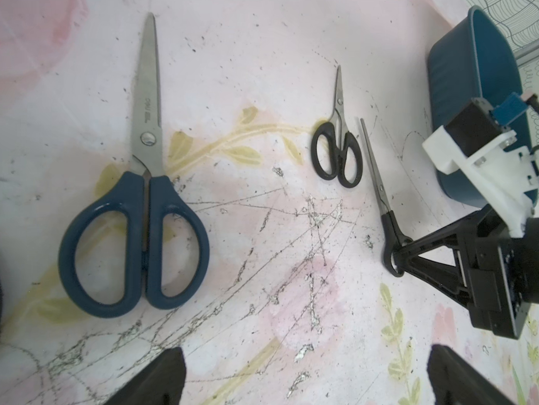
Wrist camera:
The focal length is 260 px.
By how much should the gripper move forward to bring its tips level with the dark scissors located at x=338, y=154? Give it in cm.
Approx. 17.5 cm
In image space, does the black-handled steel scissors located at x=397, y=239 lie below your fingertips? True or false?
False
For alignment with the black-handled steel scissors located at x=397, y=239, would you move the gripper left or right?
Right
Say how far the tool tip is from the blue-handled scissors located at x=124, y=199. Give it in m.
Approx. 0.119 m
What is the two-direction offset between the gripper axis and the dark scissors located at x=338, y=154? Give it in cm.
Right 3.0 cm and up 2.7 cm
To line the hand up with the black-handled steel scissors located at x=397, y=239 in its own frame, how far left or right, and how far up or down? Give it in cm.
Right 9.1 cm and down 4.9 cm
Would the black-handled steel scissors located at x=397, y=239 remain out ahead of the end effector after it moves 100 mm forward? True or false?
True
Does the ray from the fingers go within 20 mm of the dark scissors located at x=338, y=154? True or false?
False
